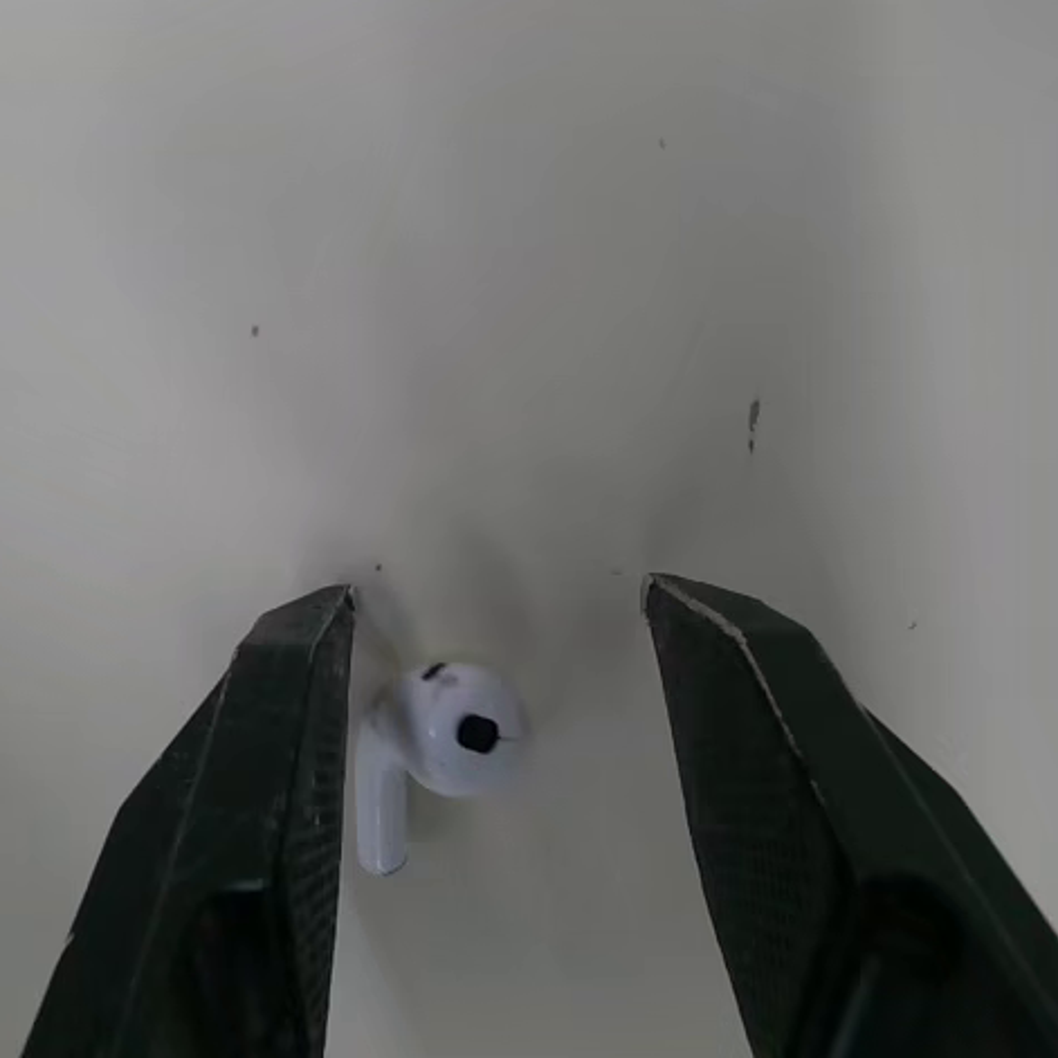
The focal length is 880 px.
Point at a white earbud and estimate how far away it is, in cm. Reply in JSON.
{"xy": [452, 726], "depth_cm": 9.3}
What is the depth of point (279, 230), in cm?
9.1
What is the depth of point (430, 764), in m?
0.10
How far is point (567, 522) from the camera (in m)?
0.10
